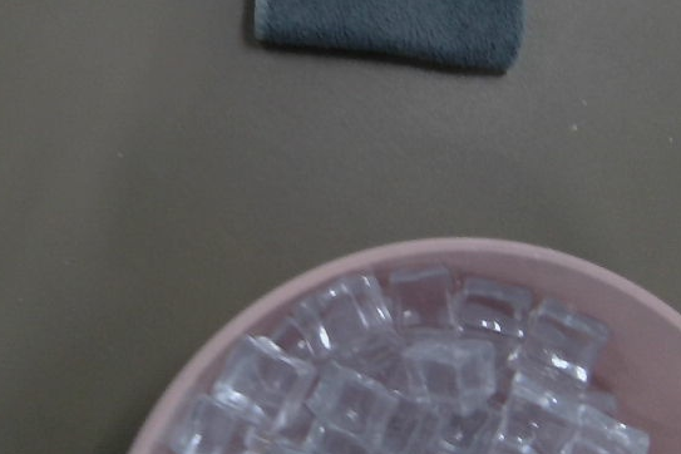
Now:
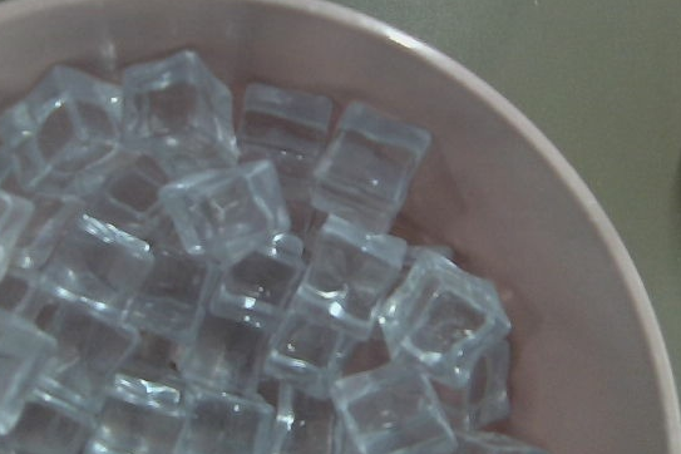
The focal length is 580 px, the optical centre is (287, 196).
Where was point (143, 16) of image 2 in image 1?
[417, 262]
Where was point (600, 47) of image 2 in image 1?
out of view
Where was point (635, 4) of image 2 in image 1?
out of view
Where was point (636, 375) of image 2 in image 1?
out of view
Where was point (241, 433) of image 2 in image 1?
out of view
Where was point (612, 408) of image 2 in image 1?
out of view
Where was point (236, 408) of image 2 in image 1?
out of view
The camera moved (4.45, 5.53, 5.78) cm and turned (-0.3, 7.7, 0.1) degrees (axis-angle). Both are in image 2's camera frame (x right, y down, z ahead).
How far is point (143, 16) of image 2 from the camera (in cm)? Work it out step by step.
In image 1: (417, 262)
Lens distortion: small
Corrected for the turn = (417, 262) rotated by (0.3, -7.7, -0.1) degrees = (337, 257)
Disparity in y = 257 - 16 = 241 px
Pixels from centre = 257 - 196 = 61 px
Depth = (focal length * move down - pixels from centre * move ahead) / disparity = (580 * 5.53 - 61 * 5.78) / 241 = (3207.4 - 352.58) / 241 = 2854.82 / 241 = 11.8 cm
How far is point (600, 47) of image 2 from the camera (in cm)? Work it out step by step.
In image 1: out of view, so can't triangulate
Depth by eye ≈ 24.2 cm
